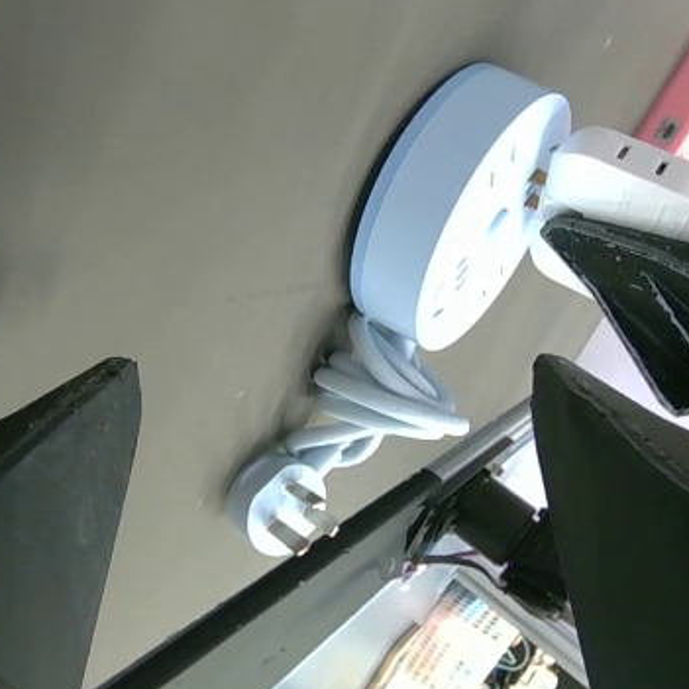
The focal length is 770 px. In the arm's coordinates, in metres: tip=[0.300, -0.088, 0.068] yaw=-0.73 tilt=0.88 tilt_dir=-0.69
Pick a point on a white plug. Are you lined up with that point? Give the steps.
White plug: at (607, 177)
Going straight down, the gripper lands at: (143, 243)
Offset right in the image ~ 0.131 m
Offset up in the image ~ -0.037 m, ignoring height (the point only appears above the landing spot because of the viewpoint)
Image right, in the arm's axes = (cos(yaw), sin(yaw)) = (cos(-0.73), sin(-0.73)) = (0.745, -0.667)
Image up, in the arm's axes = (-sin(yaw), cos(yaw)) = (0.667, 0.745)
Move = offset right * image right + offset up * image up = 0.131 * (0.745, -0.667) + (-0.037) * (0.667, 0.745) = (0.073, -0.115) m
Target = tip + move = (0.300, -0.088) + (0.073, -0.115) = (0.373, -0.203) m
Distance to move = sqrt(0.073**2 + (-0.115)**2) = 0.136 m
Lined up (within 0.02 m)? 0.136 >= 0.02, so no
